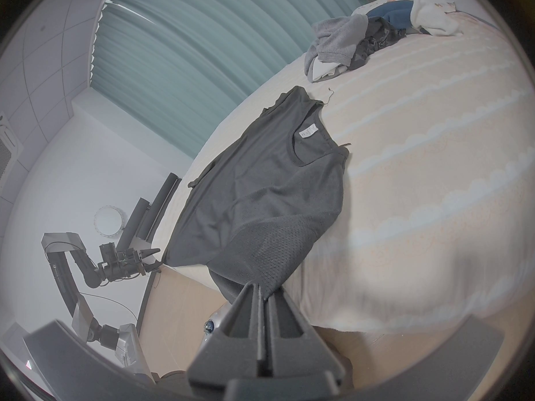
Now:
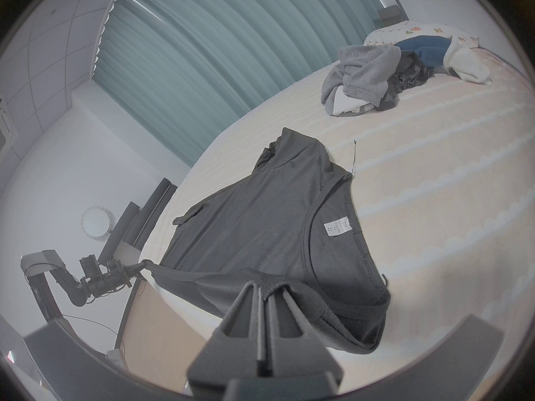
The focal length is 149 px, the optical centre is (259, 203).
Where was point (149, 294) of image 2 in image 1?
[163, 285]
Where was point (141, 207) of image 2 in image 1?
[150, 202]
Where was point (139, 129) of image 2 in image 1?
[142, 128]
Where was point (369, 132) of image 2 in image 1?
[341, 86]
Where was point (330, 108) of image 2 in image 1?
[310, 76]
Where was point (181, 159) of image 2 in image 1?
[185, 153]
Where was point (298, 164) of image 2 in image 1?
[283, 122]
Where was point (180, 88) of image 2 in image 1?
[178, 83]
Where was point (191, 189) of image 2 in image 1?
[196, 172]
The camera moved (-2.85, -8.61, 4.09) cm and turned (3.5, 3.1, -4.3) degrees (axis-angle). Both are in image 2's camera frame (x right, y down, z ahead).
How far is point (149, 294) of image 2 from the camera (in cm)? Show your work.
Match in image 1: (163, 285)
Lens distortion: too large to triangulate
Depth ≈ 144.8 cm
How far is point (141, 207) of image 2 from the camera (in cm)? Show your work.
Match in image 1: (150, 202)
Lens distortion: too large to triangulate
Depth ≈ 196.9 cm
